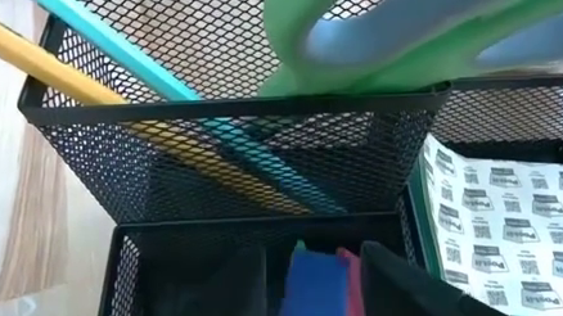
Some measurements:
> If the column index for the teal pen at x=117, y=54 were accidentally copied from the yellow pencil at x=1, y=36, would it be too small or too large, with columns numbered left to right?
too small
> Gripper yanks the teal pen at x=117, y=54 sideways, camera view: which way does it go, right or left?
right
